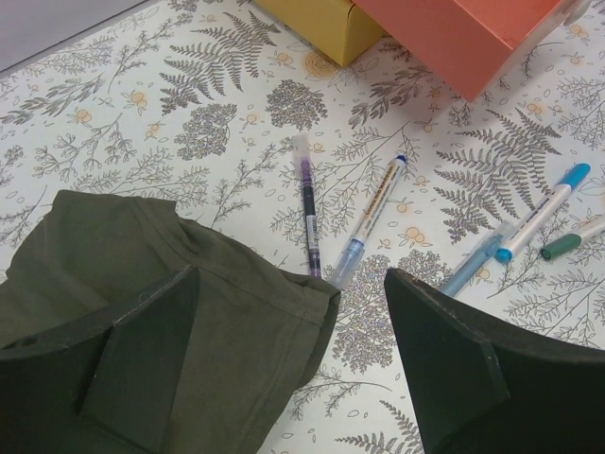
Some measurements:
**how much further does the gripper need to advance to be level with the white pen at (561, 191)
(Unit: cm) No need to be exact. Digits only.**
15

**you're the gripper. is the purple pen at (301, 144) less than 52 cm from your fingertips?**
Yes

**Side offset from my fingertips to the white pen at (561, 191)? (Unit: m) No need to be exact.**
0.23 right

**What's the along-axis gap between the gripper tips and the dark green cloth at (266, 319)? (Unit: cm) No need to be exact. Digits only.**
4

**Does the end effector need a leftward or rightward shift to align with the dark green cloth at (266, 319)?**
left

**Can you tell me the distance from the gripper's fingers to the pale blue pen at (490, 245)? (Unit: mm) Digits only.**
223

